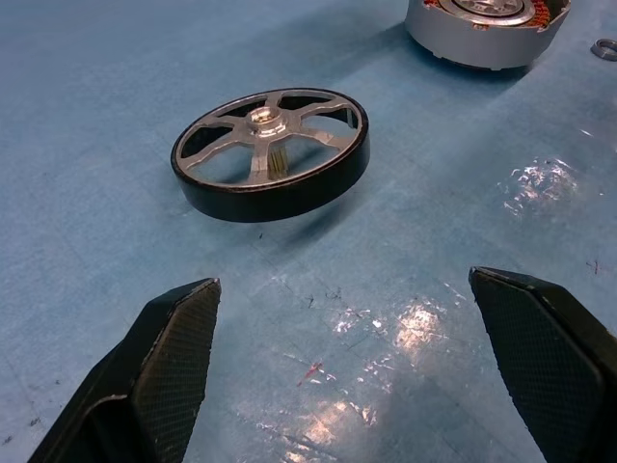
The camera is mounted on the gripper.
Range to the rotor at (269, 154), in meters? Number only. 0.145
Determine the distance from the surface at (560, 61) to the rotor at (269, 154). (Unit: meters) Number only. 0.230
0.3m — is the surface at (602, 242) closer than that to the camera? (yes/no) Yes.
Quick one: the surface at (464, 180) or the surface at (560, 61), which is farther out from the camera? surface at (560, 61)
